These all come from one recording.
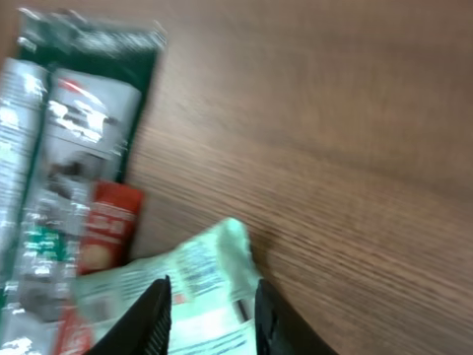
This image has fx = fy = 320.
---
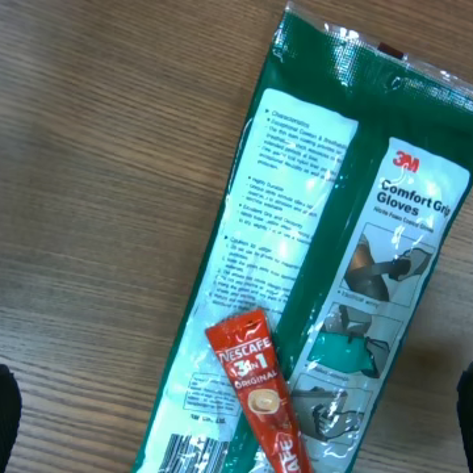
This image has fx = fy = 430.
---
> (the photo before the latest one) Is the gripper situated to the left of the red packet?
No
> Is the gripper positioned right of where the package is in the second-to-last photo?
Yes
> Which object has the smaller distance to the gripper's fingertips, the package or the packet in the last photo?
The packet
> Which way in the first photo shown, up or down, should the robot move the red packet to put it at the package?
Up
